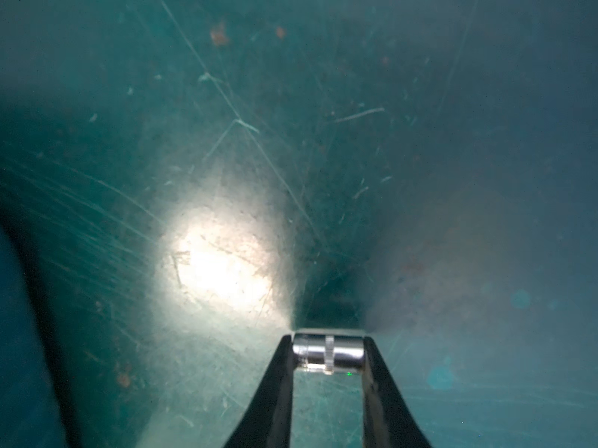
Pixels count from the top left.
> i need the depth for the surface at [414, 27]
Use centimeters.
6.8 centimeters
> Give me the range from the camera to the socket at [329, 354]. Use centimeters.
8.9 centimeters
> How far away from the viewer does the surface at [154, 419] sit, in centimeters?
12.7 centimeters
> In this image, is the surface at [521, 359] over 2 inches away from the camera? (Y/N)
Y
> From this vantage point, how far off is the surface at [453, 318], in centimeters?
9.8 centimeters
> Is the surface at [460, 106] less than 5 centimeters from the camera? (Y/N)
N
